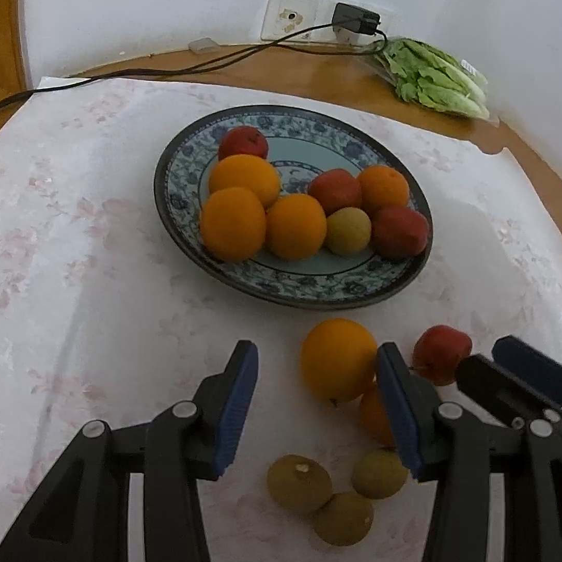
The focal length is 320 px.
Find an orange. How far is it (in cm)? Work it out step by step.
Location: (231, 221)
Edges: (232, 187), (232, 262)
Apparent size = 262 - 187 = 75 px
Actual size ≈ 3.4 cm
Distance from the camera = focal length * actual size / apparent size = 320 * 3.4 / 75 = 14.5 cm
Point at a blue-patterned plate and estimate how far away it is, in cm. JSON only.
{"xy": [308, 142], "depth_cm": 23.4}
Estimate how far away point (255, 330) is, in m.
0.145
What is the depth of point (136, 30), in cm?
25.7
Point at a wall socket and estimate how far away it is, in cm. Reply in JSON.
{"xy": [291, 12], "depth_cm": 35.6}
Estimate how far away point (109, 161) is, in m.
0.176
